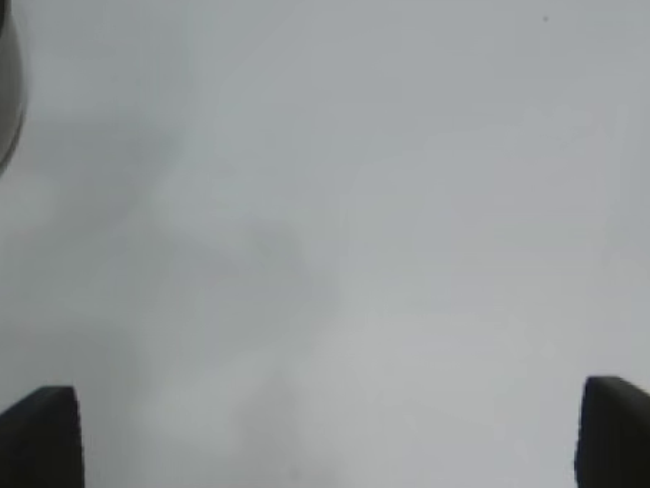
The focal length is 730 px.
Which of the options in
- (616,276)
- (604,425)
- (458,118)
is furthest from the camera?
(458,118)

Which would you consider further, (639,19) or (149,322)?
(639,19)

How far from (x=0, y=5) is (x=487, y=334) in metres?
0.295

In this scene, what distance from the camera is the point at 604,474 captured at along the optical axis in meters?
0.112

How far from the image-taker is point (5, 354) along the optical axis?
34.3 cm

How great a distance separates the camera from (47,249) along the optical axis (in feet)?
1.221

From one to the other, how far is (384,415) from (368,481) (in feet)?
0.097

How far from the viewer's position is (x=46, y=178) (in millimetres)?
395

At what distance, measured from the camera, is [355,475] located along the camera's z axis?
312mm

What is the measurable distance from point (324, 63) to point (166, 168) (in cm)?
11.5

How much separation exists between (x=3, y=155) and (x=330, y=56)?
0.191 meters

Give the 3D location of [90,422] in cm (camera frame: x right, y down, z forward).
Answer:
(-10.4, 7.9, 32.5)

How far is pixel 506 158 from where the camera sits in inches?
15.78

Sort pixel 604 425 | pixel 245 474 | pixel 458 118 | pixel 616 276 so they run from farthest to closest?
pixel 458 118
pixel 616 276
pixel 245 474
pixel 604 425

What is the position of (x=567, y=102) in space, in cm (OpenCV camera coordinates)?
(13.8, -8.0, 42.1)

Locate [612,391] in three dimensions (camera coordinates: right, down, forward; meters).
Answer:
(0.043, 0.022, 0.111)

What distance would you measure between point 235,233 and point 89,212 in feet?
0.257

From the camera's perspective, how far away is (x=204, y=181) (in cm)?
39.4

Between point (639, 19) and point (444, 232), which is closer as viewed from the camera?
point (444, 232)

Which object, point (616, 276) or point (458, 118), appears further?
point (458, 118)

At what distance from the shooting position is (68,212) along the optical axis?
0.384 m

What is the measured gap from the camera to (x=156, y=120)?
415mm

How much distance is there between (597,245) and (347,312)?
13.2cm
